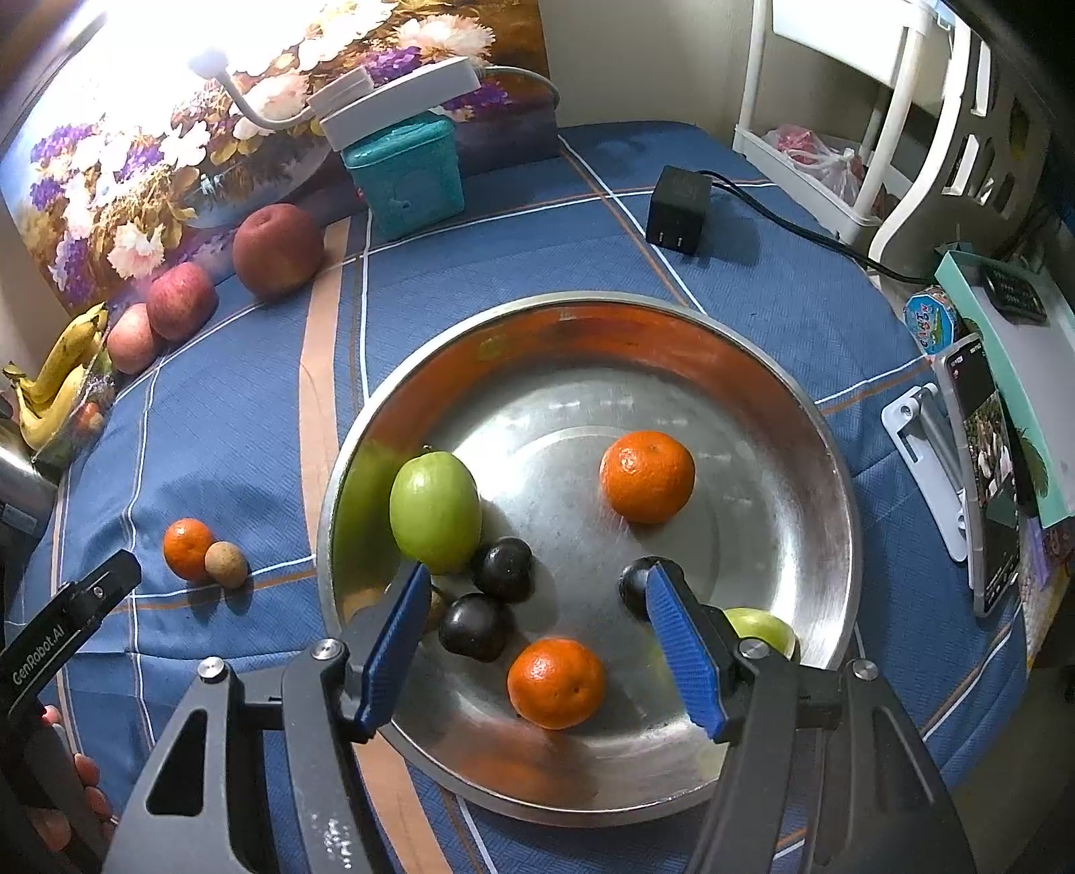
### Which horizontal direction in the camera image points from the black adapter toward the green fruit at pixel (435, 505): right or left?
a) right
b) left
b) left

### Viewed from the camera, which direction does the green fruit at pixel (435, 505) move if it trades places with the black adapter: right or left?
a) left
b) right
b) right

